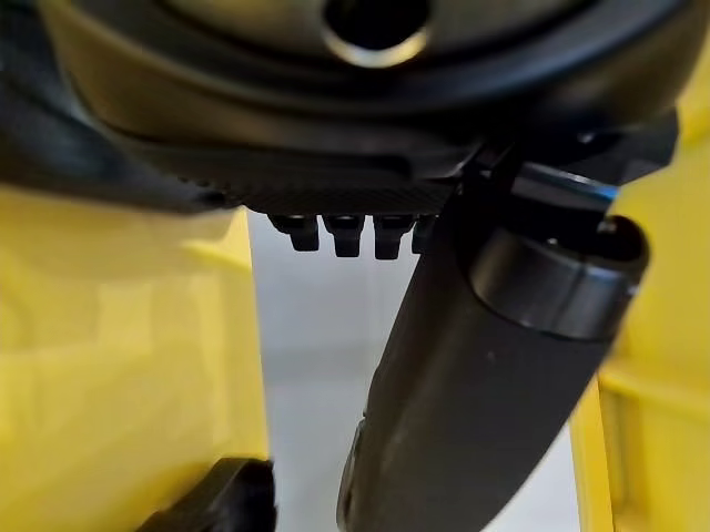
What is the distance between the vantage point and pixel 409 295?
66 mm

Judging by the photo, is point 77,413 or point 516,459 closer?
point 516,459

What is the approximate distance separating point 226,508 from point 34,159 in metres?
0.17

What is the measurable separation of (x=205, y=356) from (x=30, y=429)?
6.8 centimetres

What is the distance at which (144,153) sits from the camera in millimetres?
58

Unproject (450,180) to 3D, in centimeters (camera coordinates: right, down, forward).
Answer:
(1.5, -1.8, 6.1)

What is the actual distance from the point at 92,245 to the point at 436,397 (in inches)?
3.84

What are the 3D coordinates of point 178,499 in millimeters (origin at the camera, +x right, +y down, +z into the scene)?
(-71, 81, 124)

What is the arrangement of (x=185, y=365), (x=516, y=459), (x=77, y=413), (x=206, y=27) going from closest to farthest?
(x=206, y=27), (x=516, y=459), (x=77, y=413), (x=185, y=365)

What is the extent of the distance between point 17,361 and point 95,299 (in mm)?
22

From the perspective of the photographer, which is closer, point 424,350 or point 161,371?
point 424,350

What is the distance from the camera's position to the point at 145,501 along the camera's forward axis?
103 millimetres

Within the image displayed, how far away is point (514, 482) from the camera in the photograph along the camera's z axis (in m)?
0.06

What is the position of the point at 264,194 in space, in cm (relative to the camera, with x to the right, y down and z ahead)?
(-2.4, -1.9, 7.4)

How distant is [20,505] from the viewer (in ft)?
0.24

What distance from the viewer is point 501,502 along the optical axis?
68 mm

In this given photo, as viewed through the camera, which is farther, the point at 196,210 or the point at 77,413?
the point at 196,210

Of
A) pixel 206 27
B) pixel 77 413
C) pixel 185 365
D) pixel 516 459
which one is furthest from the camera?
pixel 185 365

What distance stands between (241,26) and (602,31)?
44mm

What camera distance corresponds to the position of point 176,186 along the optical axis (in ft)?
0.39

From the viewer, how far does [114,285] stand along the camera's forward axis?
0.316 feet

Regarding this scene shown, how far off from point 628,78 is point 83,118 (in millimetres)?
98

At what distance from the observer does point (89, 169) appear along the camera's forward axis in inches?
3.20
